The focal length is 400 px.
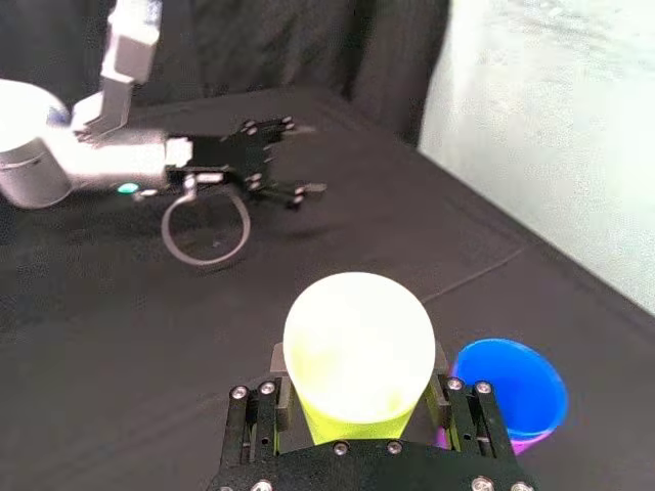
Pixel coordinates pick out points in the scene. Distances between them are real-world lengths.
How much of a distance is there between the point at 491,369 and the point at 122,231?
0.42 meters

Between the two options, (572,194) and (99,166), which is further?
(572,194)

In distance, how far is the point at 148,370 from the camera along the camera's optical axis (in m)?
0.34

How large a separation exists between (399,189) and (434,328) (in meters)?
0.24

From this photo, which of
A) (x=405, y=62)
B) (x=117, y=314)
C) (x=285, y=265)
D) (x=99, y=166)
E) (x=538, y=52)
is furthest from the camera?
(x=405, y=62)

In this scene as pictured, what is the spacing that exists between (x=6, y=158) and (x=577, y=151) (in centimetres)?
78.5

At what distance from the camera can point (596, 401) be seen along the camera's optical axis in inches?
13.20

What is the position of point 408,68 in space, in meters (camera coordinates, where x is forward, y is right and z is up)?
(0.816, 0.157, 0.375)

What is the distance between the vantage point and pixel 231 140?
0.40m

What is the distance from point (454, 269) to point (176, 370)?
0.30 meters

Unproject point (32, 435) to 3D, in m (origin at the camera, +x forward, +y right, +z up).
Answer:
(0.294, -0.220, -0.135)

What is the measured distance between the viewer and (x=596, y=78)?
2.078 ft

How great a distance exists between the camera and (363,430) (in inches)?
5.83

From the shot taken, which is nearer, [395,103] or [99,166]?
[99,166]

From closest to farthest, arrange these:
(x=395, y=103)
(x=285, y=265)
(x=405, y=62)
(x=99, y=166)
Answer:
(x=99, y=166) < (x=285, y=265) < (x=405, y=62) < (x=395, y=103)

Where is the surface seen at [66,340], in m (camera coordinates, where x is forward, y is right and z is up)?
(0.355, -0.236, -0.079)

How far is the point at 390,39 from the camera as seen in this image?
821mm

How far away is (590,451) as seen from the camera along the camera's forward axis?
0.997 ft

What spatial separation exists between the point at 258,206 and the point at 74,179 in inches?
8.38

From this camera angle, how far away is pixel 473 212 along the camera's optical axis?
531mm

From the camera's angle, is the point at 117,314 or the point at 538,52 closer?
the point at 117,314

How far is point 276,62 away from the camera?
2.582ft

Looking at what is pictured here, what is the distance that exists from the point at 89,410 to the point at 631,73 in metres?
0.79
